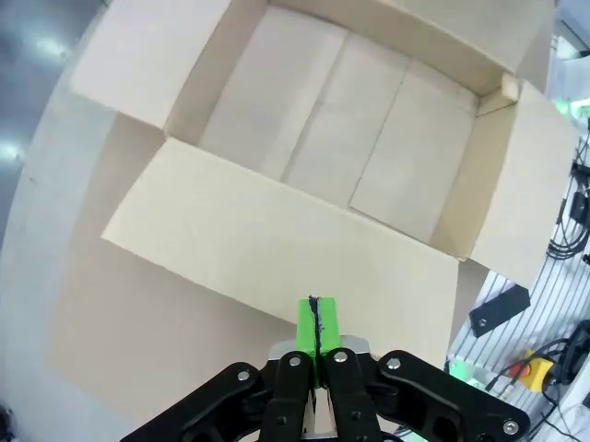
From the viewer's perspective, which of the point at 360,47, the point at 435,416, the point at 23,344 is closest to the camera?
the point at 435,416

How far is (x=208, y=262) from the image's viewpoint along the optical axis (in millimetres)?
268

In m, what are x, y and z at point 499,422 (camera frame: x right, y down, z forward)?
(0.056, 0.053, 0.066)

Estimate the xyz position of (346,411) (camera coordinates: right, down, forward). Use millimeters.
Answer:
(14, 50, 79)

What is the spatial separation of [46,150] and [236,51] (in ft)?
4.785

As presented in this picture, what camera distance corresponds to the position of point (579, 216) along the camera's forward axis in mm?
560

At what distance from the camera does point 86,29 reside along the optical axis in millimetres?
1275

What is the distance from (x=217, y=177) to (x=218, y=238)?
7.0 centimetres

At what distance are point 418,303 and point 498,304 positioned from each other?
40.9 cm

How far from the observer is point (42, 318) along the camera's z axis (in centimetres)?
133.8

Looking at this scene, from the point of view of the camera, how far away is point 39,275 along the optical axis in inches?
52.23

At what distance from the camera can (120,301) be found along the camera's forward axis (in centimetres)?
44.0

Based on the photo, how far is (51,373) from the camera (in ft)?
4.437

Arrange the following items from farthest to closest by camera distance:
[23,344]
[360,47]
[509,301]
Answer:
[23,344], [509,301], [360,47]

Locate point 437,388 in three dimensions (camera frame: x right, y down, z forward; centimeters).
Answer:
(4.4, 5.0, 8.6)

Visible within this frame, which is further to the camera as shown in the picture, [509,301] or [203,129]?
[509,301]

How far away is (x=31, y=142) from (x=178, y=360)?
157.4 cm

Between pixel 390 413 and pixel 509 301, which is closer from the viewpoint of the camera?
pixel 390 413

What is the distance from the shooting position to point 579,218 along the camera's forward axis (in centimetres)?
56.1

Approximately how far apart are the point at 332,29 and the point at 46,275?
165.8 cm

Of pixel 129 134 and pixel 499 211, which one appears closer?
pixel 499 211

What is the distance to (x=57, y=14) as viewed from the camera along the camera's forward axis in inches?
49.86

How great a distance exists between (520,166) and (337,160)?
0.233 metres
